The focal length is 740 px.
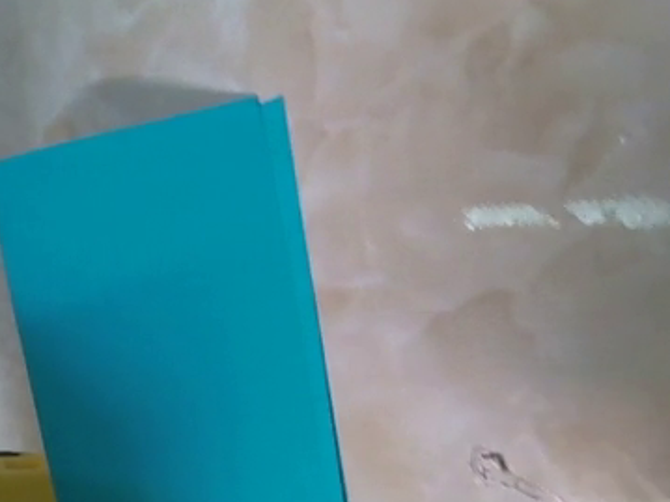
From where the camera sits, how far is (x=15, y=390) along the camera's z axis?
272 millimetres

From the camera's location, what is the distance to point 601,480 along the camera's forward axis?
0.107m

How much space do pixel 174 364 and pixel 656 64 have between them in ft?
0.376

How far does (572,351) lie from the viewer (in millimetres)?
109

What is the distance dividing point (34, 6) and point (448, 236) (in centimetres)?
15.8

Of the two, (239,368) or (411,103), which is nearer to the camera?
(411,103)

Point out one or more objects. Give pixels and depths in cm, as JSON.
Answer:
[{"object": "sheet", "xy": [172, 361], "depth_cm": 16.4}]

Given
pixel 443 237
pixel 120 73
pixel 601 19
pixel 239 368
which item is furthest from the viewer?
pixel 120 73

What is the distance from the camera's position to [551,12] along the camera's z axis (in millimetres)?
107

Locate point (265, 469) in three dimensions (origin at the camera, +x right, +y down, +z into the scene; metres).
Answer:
(-0.015, 0.047, 0.157)

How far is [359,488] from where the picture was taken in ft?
0.480

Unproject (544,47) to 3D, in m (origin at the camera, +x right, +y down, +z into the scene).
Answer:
(0.031, -0.030, 0.108)

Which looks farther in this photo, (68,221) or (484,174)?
(68,221)

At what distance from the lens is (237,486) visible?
16.0 cm

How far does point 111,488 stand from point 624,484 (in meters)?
0.118

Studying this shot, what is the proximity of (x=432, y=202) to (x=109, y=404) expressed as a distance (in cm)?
9.1

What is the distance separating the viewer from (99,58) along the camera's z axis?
201mm

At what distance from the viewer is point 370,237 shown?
0.138 metres
